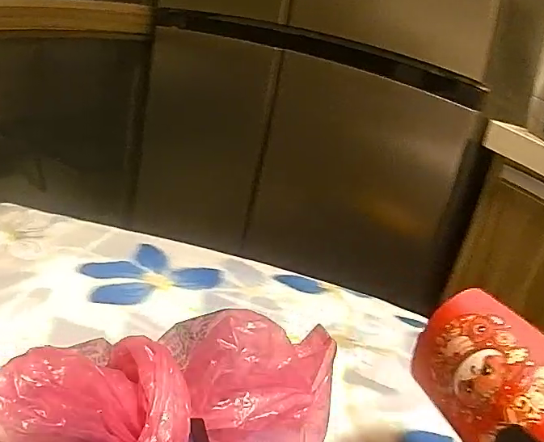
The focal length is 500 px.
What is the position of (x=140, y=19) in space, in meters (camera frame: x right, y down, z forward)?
(-0.273, -0.475, 1.068)

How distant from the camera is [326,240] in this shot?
900 millimetres

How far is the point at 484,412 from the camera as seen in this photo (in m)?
0.163

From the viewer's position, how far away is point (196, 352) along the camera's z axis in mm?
131

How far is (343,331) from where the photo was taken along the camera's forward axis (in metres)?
0.343

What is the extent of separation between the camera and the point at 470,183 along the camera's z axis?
2.686ft

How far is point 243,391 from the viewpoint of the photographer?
0.132 metres

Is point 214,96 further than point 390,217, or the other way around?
point 214,96

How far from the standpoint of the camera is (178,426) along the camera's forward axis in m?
0.097

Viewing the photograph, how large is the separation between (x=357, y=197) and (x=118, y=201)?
2.225ft

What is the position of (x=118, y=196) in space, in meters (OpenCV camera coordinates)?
(-0.393, -0.068, 1.255)

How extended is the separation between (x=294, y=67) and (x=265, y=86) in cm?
7.3

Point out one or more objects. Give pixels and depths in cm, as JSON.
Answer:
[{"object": "knotted pink bag", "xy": [145, 420], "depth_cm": 9.4}]

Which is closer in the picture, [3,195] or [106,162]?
[3,195]

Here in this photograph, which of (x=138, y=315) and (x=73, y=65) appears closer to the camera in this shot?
(x=138, y=315)

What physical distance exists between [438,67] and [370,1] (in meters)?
0.152

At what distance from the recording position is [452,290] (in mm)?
911

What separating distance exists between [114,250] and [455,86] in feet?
1.923
